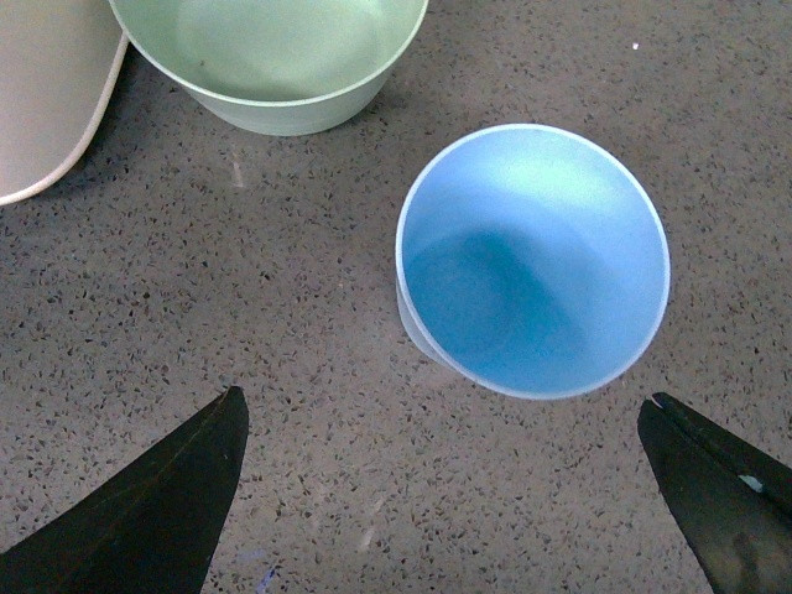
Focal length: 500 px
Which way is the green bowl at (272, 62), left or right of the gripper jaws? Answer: The green bowl at (272, 62)? left.
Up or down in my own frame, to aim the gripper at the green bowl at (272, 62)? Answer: Move up.
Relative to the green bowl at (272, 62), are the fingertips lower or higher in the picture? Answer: In the picture, the fingertips appear lower than the green bowl at (272, 62).
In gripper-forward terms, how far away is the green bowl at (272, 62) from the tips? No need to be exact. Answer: About 17 cm, forward only.
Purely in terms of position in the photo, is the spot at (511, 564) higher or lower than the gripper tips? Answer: The spot at (511, 564) is lower in the photo.
